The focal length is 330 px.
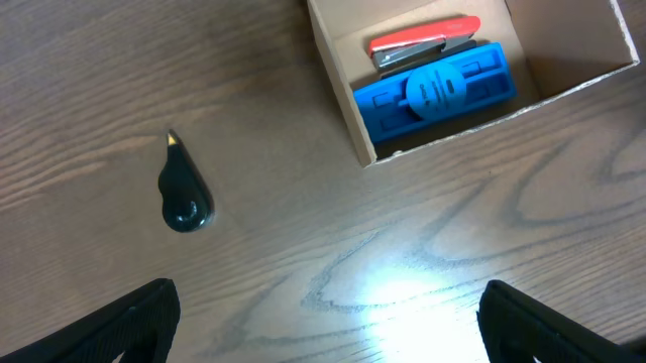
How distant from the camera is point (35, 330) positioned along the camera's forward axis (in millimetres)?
336

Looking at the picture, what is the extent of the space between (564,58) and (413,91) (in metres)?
0.126

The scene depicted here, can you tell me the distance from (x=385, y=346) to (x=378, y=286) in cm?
5.9

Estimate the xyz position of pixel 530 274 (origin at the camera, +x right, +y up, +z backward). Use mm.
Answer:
(199, -90, -315)

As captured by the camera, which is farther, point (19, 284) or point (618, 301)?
point (19, 284)

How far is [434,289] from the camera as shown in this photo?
0.319m

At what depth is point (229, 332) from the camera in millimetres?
328

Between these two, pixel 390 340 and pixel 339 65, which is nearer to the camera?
pixel 339 65

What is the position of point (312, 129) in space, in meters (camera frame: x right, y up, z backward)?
(-0.013, 0.052, -0.325)

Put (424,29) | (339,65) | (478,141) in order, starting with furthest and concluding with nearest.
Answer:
(478,141), (424,29), (339,65)

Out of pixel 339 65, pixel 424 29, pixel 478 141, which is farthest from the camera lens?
pixel 478 141

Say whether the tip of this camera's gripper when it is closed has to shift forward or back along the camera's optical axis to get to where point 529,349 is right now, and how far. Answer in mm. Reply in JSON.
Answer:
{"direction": "back", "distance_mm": 22}

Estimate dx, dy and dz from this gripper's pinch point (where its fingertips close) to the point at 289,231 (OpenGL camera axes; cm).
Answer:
(-3.5, -1.5, -23.0)

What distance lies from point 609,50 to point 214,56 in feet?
1.086

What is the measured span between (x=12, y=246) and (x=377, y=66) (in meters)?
0.416

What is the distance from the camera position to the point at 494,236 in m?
0.317

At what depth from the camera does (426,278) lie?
319 millimetres

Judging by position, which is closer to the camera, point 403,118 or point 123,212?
point 403,118

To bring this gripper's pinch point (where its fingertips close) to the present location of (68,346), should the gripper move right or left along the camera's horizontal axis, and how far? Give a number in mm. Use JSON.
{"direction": "left", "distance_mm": 45}

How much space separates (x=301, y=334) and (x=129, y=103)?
292mm

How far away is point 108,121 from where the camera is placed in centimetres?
33.4

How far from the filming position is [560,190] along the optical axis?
31.4cm

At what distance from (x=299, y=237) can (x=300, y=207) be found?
0.030 metres

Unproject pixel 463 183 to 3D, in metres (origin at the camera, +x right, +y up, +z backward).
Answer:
(0.135, -0.001, -0.318)

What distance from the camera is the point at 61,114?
33.7cm

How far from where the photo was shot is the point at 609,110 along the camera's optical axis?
313mm

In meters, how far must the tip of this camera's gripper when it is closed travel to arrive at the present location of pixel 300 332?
0.258
